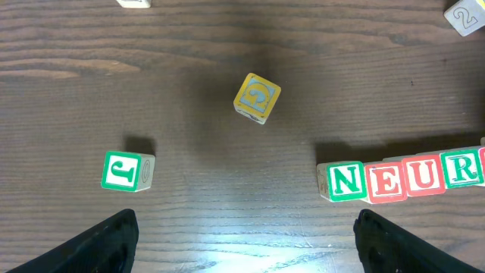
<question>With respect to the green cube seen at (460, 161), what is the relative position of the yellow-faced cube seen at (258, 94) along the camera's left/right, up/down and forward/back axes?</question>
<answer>Left 15.8 cm, up 5.4 cm and forward 0.8 cm.</answer>
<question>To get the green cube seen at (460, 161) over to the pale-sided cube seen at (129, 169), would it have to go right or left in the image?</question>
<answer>Left.</answer>
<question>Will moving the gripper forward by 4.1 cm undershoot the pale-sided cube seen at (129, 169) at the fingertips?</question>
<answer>Yes.</answer>
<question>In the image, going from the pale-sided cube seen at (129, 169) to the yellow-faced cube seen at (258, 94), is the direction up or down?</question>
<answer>Up.</answer>
